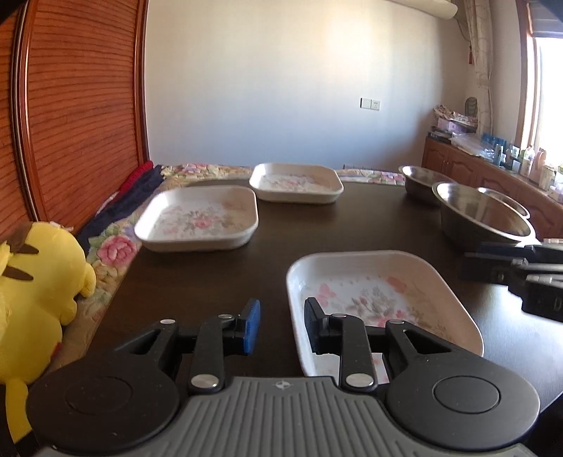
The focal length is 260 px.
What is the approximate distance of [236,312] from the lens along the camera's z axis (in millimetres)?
203

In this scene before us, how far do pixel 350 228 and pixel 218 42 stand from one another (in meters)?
2.019

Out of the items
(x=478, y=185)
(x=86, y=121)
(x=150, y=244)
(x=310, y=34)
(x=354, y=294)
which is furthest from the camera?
(x=310, y=34)

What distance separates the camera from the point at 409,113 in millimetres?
1850

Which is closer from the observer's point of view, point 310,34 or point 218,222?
point 218,222

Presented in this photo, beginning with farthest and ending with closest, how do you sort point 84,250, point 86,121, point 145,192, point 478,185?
point 478,185 → point 145,192 → point 86,121 → point 84,250

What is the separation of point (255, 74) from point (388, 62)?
1.073m

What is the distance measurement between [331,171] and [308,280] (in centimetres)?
29.3

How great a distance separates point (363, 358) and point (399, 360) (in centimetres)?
1.5

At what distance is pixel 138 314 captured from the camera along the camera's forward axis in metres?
0.190

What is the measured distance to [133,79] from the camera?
0.845 m

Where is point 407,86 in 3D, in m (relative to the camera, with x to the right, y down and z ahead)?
(1.027, -1.327, 1.726)

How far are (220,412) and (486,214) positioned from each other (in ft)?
1.446

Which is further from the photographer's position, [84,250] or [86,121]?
[86,121]

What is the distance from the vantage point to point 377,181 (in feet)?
4.281

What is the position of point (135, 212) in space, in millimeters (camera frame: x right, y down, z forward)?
(-498, -109, 775)

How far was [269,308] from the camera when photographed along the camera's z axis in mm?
209

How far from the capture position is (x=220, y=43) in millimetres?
1522

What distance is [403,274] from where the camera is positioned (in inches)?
9.33

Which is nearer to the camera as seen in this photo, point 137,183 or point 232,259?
point 232,259

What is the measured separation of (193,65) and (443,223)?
208.4 centimetres

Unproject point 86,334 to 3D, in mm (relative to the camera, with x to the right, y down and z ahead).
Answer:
(-409, 185, 404)

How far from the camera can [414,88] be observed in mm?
1731
